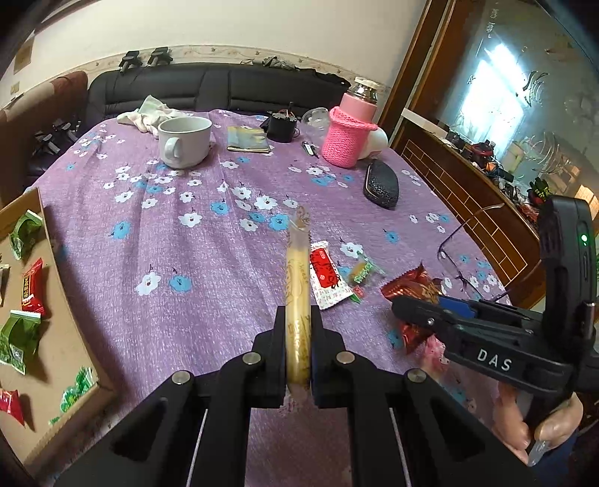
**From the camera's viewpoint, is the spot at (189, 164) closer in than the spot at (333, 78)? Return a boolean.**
True

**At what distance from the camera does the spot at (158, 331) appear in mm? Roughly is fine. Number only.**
151

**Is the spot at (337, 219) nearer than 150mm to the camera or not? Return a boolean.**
False

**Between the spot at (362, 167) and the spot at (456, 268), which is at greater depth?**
spot at (362, 167)

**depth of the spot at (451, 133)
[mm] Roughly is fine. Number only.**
1018

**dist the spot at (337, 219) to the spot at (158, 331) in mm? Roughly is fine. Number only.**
251

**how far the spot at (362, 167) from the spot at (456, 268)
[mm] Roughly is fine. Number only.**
289

